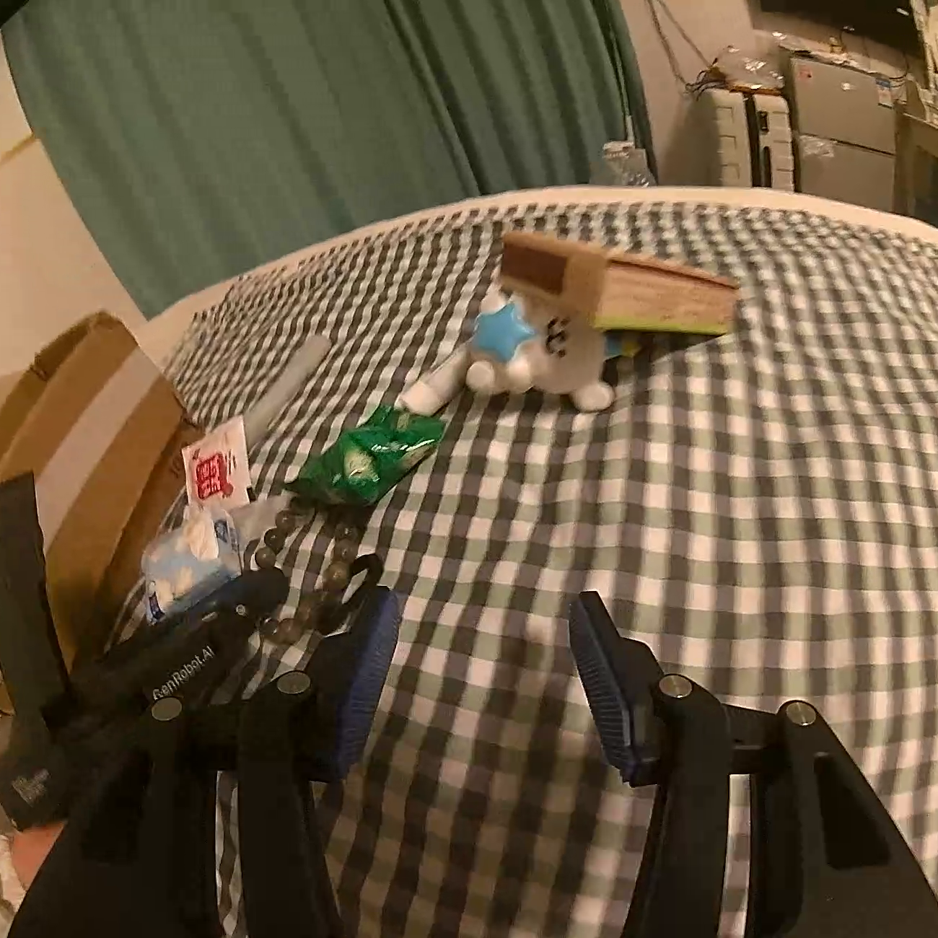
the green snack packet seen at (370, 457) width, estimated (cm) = 3.4
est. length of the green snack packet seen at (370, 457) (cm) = 6.5
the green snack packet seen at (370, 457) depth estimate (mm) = 196
